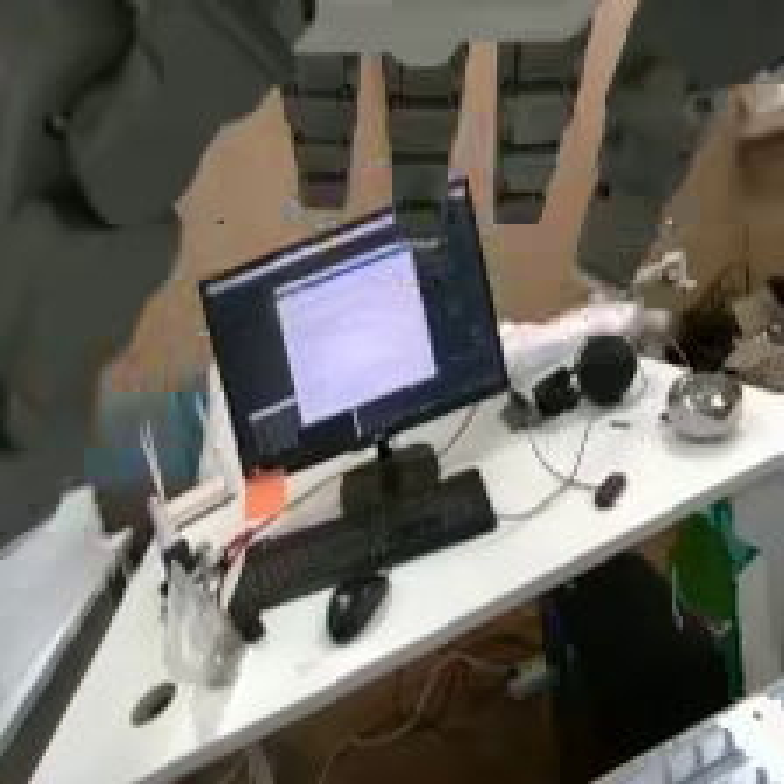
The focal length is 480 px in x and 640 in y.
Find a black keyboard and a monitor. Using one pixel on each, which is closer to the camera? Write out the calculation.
Black keyboard: at (460, 509), depth ≈ 79.2 cm
Monitor: at (348, 337), depth ≈ 94.0 cm
Depths: 79.2 < 94.0
Closer: black keyboard
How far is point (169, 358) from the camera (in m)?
2.50
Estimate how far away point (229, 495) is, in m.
1.20
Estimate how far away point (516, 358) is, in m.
1.02
